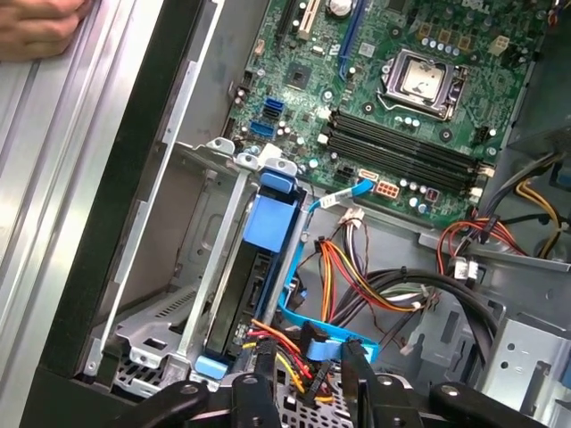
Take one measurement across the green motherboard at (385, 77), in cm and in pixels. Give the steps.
Actual size ≈ 25.1 cm
Endpoints: (259, 33), (512, 121)
Apparent size = √((512 − 259)² + (121 − 33)²) = 268 px
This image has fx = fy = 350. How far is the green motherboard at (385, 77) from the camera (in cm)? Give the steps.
Depth = focal length × actual size ÷ apparent size = 350 × 25.1 ÷ 268 = 32.8 cm
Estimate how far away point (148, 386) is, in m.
0.183
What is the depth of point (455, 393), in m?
0.104
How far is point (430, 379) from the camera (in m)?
0.307
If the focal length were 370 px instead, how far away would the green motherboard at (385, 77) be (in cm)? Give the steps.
Depth = focal length × actual size ÷ apparent size = 370 × 25.1 ÷ 268 = 34.7 cm
